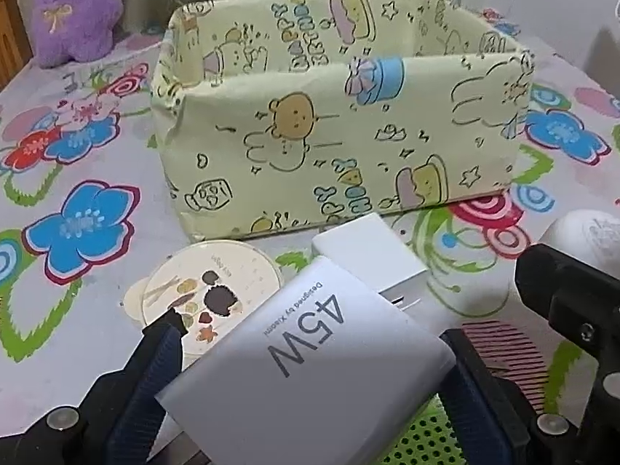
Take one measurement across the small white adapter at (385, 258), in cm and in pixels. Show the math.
Actual size ≈ 5.0 cm
Edges: (335, 226), (421, 281)
Size in the image = √((421 - 335)² + (281 - 226)²) = 102 px
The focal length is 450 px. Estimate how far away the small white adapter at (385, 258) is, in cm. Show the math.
Depth = focal length · actual size / size in the image = 450 · 5.0 / 102 = 22.1 cm
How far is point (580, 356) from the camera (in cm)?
18.1
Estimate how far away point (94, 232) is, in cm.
26.5
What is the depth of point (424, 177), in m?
0.237
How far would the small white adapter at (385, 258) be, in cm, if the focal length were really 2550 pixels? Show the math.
Depth = focal length · actual size / size in the image = 2550 · 5.0 / 102 = 125.0 cm
